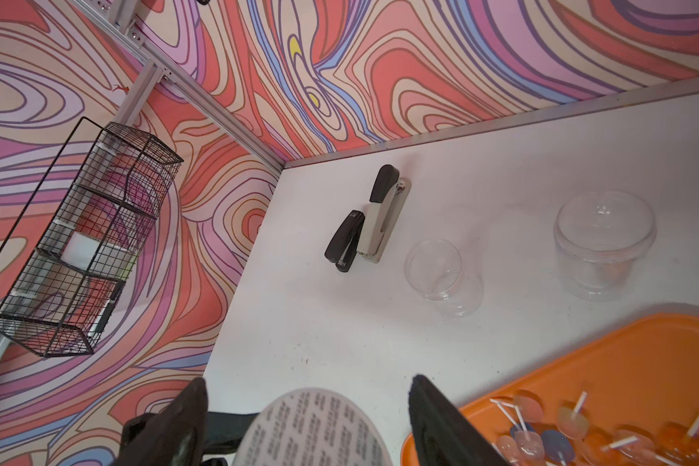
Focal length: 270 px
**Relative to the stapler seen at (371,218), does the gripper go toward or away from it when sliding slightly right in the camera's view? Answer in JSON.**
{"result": "toward"}

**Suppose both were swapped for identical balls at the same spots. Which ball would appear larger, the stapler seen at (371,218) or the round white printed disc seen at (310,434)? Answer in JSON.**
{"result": "the round white printed disc"}

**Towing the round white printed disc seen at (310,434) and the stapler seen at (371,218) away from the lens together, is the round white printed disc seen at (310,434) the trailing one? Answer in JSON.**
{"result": "yes"}

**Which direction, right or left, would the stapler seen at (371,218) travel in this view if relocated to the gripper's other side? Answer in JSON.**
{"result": "left"}

